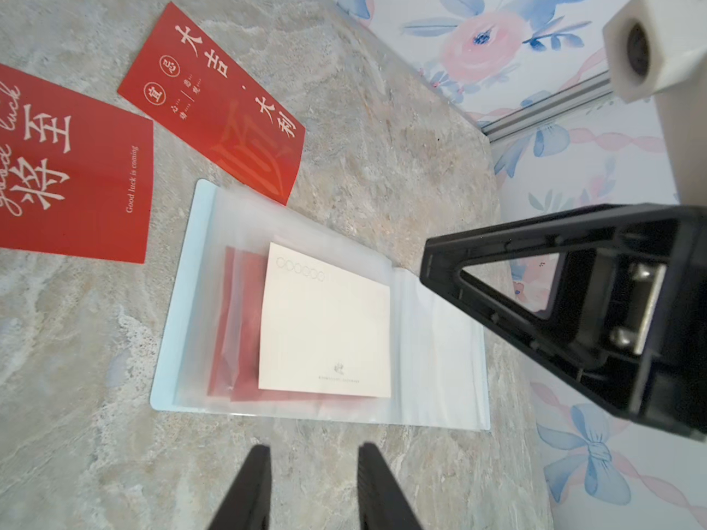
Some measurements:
Operator: Tell me how much farther the gripper must advance to line up with the white-backed card.
Robot: 6.7 inches
Operator: How far left or right of the fingertips is the white-backed card?
Robot: 0.3 inches right
